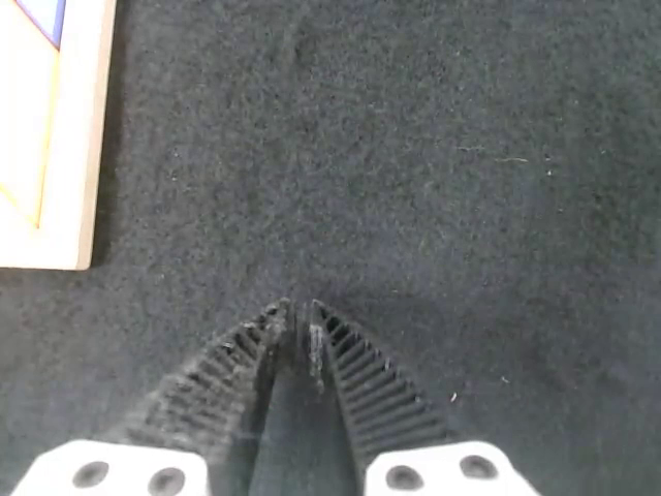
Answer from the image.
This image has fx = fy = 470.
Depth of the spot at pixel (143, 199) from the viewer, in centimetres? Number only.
13.2
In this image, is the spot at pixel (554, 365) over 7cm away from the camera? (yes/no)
Yes.
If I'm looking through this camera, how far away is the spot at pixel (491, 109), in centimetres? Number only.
14.0
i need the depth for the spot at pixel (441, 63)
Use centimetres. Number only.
14.0
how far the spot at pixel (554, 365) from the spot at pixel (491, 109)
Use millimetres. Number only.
77
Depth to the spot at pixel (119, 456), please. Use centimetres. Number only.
7.4
